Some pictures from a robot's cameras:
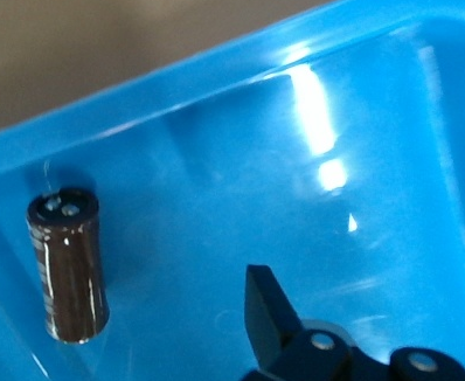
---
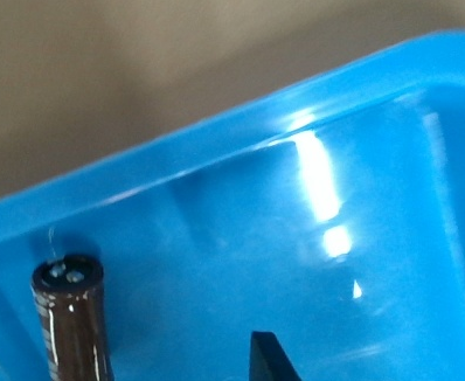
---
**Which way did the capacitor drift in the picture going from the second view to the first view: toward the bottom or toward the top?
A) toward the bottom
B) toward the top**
B)

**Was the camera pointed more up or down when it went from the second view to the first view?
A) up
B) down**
B)

